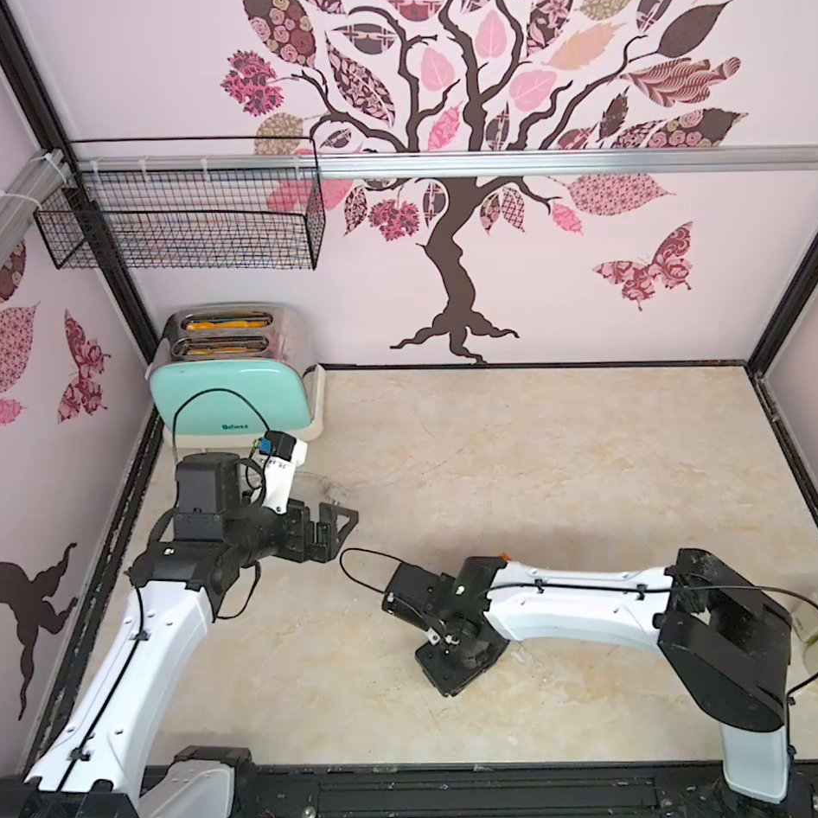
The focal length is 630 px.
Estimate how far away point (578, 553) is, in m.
0.981
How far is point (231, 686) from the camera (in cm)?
85.8
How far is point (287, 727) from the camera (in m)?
0.828
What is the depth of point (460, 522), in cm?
101.9
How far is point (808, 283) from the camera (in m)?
1.094
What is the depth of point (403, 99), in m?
0.888
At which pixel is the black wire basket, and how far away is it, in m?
(258, 198), 0.950 m
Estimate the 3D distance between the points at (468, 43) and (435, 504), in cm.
67.3
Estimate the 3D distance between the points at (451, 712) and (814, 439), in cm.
80.4
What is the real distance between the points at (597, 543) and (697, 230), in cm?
55.4
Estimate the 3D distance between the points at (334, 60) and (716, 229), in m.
0.671
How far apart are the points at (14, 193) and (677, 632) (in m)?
0.932
